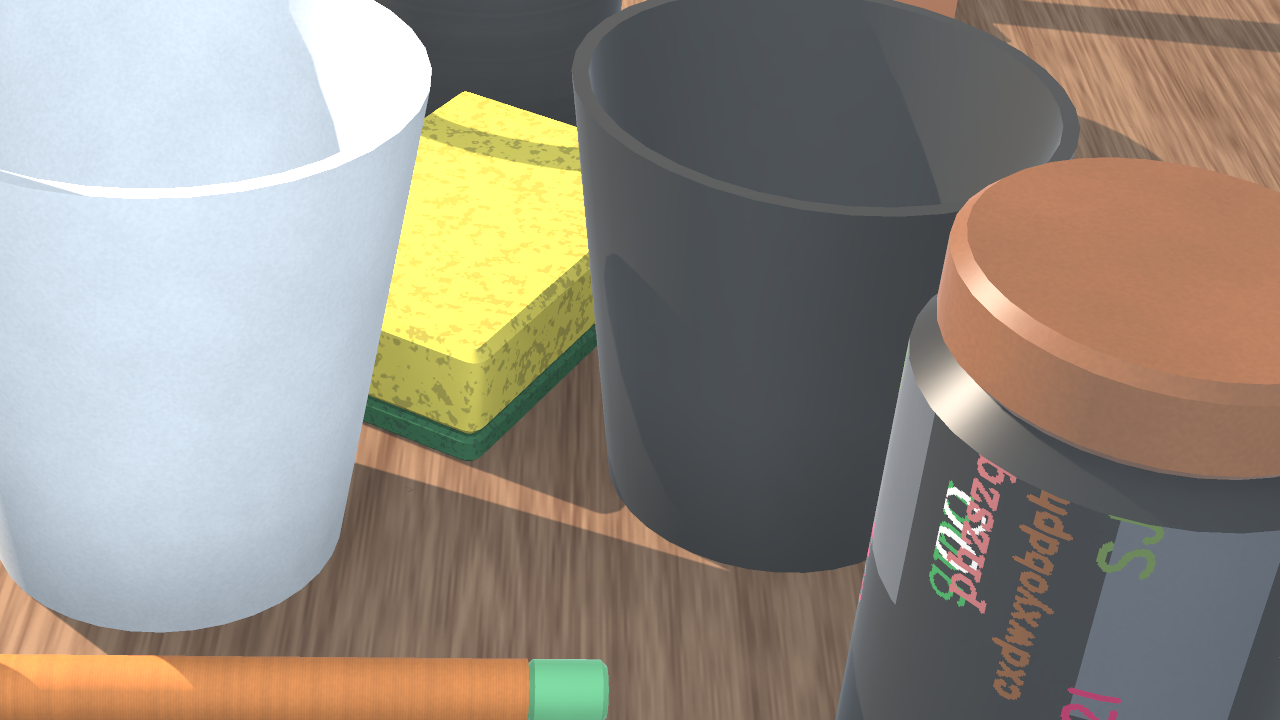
- more distant of the spot at pixel column 568, row 693 / the spot at pixel column 1164, row 357: the spot at pixel column 568, row 693
- the cup at column 774, row 288 depth value: 0.35 m
- the spot at pixel column 1046, row 343 distance to camera: 0.27 m
- the cup at column 774, row 288 → the spot at pixel column 141, row 377 length: 0.10 m
